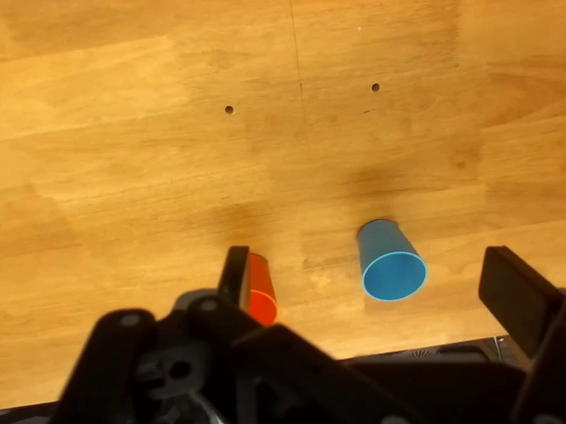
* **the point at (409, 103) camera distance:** 491 mm
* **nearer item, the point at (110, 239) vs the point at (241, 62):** The point at (241, 62)
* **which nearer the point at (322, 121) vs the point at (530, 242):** The point at (322, 121)
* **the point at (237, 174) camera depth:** 526 mm
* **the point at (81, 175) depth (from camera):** 520 mm
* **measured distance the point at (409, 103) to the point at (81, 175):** 393 mm
